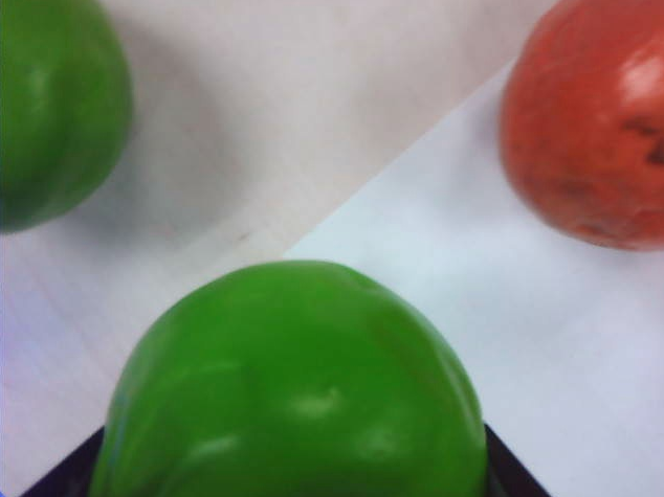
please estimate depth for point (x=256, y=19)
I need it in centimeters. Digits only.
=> 16.0
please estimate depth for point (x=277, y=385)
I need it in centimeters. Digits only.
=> 7.5
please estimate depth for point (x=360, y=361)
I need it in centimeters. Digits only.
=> 7.9
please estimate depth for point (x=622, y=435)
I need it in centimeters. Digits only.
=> 19.4
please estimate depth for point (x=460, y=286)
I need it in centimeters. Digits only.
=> 18.0
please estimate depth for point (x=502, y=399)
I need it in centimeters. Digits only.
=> 18.9
